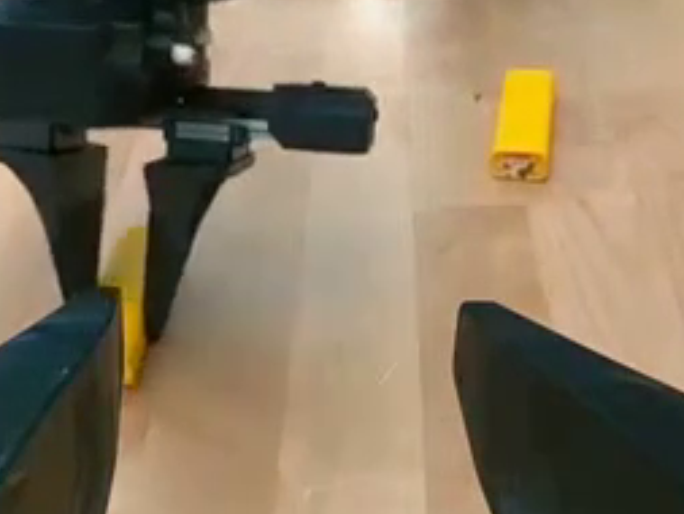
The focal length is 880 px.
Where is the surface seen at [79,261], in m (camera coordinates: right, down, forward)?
(-0.100, 0.002, 0.325)

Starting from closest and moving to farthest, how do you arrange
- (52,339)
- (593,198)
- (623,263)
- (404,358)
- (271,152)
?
(52,339), (404,358), (623,263), (593,198), (271,152)

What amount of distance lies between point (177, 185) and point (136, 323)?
0.206 ft

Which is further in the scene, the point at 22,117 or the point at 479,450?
the point at 22,117

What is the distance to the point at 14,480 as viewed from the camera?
63 millimetres

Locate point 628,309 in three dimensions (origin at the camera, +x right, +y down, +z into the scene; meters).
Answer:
(0.103, 0.018, 0.337)

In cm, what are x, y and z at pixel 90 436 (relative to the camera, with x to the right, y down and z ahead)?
(-2.5, 1.8, 8.6)

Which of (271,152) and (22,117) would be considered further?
(271,152)

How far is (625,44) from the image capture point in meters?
0.488

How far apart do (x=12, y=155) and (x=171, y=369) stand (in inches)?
3.86

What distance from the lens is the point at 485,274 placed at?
35.6 cm

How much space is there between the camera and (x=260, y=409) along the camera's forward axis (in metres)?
0.309

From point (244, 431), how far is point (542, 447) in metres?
0.224

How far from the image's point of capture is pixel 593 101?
44.7cm

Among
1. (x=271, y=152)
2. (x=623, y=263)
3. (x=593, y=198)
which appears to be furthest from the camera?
(x=271, y=152)

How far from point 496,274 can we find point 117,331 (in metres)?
0.274

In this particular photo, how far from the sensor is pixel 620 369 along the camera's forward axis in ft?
0.294

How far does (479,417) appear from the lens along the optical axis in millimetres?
102

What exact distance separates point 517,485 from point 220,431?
0.721 ft

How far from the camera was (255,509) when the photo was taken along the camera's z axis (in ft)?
0.916

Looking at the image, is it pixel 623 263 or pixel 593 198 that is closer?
pixel 623 263

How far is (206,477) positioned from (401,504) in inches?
2.47

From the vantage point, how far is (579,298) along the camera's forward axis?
343 mm
